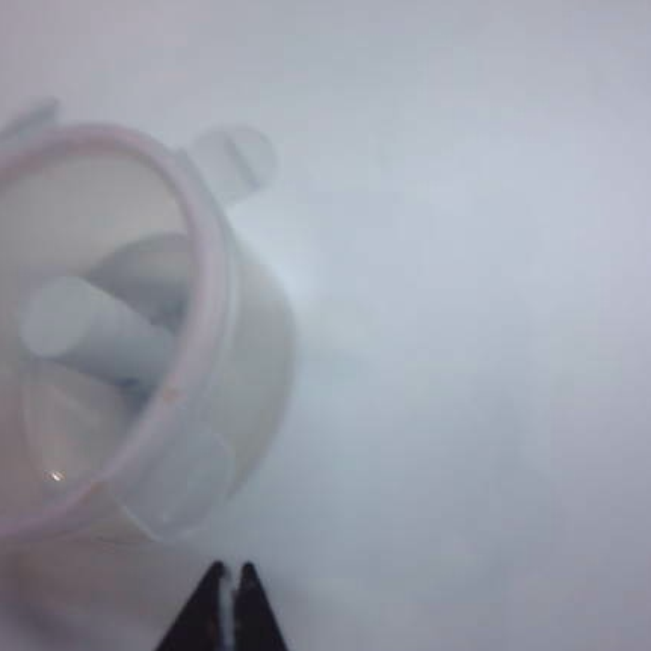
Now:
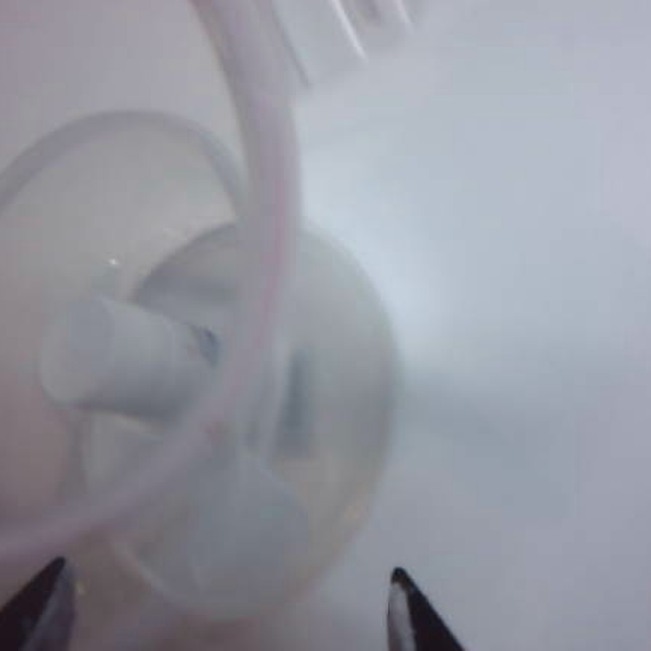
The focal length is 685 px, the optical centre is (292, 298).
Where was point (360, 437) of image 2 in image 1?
[248, 432]
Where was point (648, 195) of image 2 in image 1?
[433, 258]
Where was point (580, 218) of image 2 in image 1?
[393, 273]
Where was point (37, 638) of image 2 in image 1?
on the gripper
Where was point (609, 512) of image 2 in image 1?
[416, 461]
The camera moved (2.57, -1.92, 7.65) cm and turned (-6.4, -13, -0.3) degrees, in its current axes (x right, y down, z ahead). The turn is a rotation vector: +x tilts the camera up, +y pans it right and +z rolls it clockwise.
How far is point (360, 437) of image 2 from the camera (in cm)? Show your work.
Match in image 1: (248, 432)
Lens distortion: small
Corrected for the turn = (248, 432) rotated by (6.4, 13, 0.3) degrees = (404, 355)
Shift in y = 355 - 437 = -82 px
Pixels from centre = 355 - 298 = 57 px
Depth = (focal length * move down - pixels from centre * move ahead) / shift = (685 * (-1.92) - 57 * 7.65) / (-82) = (-1315.2 - 436.05) / (-82) = -1751.25 / (-82) = 21.4 cm
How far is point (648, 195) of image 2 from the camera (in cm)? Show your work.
Match in image 1: (433, 258)
Lens distortion: small
Corrected for the turn = (433, 258) rotated by (6.4, 13, 0.3) degrees = (610, 175)
Shift in x = 610 - 648 = -38 px
Pixels from centre = 610 - 292 = 318 px
Depth = (focal length * move right - pixels from centre * move ahead) / shift = (685 * 2.57 - 318 * 7.65) / (-38) = (1760.45 - 2432.7) / (-38) = -672.25 / (-38) = 17.7 cm
